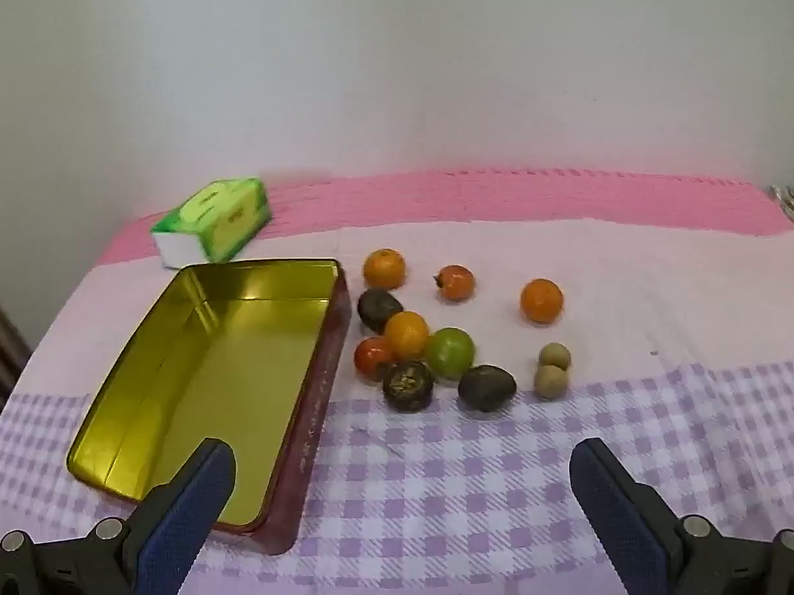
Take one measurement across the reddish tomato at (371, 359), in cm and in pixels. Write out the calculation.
True span: about 3.2 cm
Edge pixels: (361, 374), (386, 339)
Span in pixels = sqrt((386 - 361)^2 + (374 - 339)^2) = 43 px
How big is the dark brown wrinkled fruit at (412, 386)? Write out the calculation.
True span: about 3.5 cm
Edge pixels: (382, 386), (433, 386)
Span in pixels = 433 - 382 = 51 px
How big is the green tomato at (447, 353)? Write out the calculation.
True span: about 3.6 cm
Edge pixels: (431, 370), (467, 334)
Span in pixels = sqrt((467 - 431)^2 + (370 - 334)^2) = 51 px
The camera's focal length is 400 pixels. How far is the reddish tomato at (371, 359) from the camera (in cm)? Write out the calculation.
Depth = focal length * true span / span in pixels = 400 * 3.2 / 43 = 29.8 cm
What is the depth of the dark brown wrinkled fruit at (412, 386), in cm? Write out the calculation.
Depth = focal length * true span / span in pixels = 400 * 3.5 / 51 = 27.5 cm
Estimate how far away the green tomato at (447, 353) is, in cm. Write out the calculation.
Depth = focal length * true span / span in pixels = 400 * 3.6 / 51 = 28.2 cm
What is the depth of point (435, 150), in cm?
55.1
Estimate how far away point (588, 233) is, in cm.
41.3
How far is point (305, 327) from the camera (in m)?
0.353
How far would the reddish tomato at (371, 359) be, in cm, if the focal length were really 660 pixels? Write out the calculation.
Depth = focal length * true span / span in pixels = 660 * 3.2 / 43 = 49.1 cm
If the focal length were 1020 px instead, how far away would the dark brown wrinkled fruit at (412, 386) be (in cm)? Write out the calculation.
Depth = focal length * true span / span in pixels = 1020 * 3.5 / 51 = 70.0 cm
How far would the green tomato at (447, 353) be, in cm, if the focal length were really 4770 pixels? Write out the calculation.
Depth = focal length * true span / span in pixels = 4770 * 3.6 / 51 = 336.7 cm
